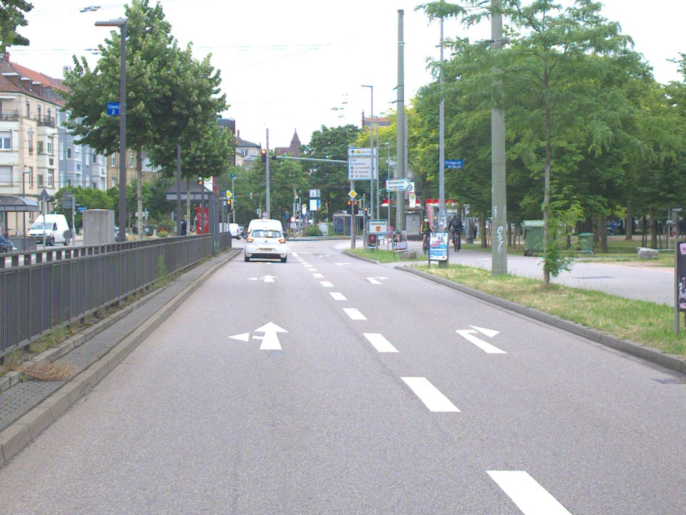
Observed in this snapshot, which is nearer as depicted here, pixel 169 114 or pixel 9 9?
pixel 9 9

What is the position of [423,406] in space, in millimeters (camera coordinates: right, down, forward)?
(672, 1236, 12667)

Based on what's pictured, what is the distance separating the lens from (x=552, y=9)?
29238 millimetres

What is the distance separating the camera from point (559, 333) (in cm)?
2124

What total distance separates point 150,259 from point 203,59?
31.4ft

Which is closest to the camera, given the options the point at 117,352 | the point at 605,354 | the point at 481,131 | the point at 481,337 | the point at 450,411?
the point at 450,411

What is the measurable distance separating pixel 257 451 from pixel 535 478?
1869 millimetres

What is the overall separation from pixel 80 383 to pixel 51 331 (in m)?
2.32

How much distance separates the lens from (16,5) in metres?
15.2

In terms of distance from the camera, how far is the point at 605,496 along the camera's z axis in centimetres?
849

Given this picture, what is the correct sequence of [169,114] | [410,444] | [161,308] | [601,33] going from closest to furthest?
[410,444] → [161,308] → [601,33] → [169,114]

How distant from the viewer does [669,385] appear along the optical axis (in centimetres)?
1478

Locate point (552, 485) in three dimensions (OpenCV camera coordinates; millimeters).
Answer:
(1217, 1316, 8784)

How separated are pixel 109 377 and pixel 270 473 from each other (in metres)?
5.34

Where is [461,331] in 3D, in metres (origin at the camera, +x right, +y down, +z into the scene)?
(1.67, 1.03, 21.17)

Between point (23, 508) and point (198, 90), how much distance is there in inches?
1035

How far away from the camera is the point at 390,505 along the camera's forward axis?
26.4 feet

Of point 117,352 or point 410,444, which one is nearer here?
point 410,444

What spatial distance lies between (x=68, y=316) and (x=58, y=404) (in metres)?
5.04

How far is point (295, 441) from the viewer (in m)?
10.4

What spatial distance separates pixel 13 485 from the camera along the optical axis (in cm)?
828

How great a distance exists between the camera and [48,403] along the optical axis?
11.1 metres

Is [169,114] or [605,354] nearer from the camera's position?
[605,354]
